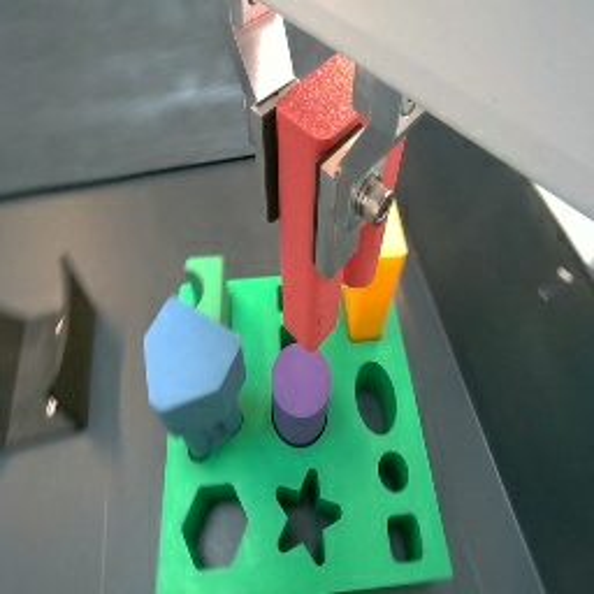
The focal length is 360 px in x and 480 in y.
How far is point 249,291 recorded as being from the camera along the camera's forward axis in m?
0.394

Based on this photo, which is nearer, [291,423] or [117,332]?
[291,423]

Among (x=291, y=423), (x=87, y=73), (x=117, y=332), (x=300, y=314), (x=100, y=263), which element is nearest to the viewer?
(x=300, y=314)

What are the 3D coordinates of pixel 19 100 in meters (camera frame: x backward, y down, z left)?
(-0.503, -0.207, 0.379)

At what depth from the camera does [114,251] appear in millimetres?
480

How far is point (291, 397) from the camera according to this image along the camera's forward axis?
28.8 centimetres

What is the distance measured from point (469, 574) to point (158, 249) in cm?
44.0

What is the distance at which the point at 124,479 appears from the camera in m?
0.356

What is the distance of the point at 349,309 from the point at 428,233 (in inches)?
6.55

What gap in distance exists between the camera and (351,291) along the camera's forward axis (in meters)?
0.343

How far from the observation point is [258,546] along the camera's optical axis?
287 mm

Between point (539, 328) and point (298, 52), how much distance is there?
43.1 centimetres

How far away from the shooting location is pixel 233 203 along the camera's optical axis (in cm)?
51.9

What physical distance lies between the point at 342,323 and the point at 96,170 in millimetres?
403

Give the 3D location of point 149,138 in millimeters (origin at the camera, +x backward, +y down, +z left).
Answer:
(-531, -176, 207)

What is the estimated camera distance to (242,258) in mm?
476

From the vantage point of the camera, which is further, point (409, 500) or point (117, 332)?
point (117, 332)

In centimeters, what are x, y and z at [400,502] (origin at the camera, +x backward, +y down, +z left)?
(-30.2, 12.9, -9.3)

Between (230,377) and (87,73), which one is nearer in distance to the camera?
(230,377)

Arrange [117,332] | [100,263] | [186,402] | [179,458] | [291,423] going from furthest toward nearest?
[100,263] > [117,332] > [179,458] > [291,423] > [186,402]

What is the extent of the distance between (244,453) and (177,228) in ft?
0.903

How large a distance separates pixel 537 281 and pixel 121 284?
455mm

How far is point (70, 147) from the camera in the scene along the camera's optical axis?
1.700 feet
